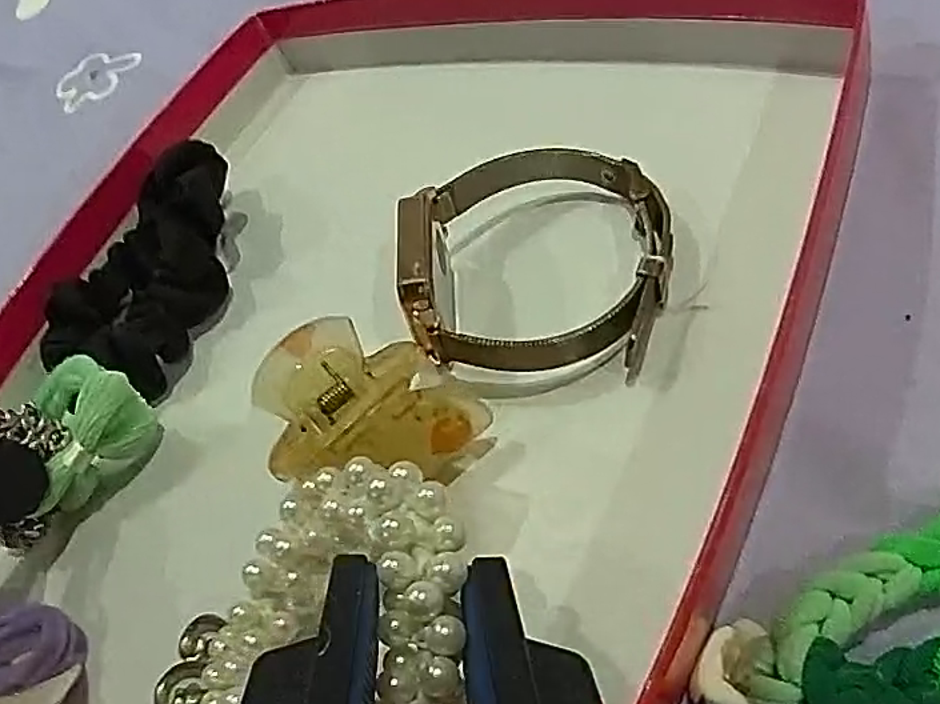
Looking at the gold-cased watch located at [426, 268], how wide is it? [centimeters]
roughly 5.8 cm

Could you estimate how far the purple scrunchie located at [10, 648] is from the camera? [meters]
roughly 0.170 m

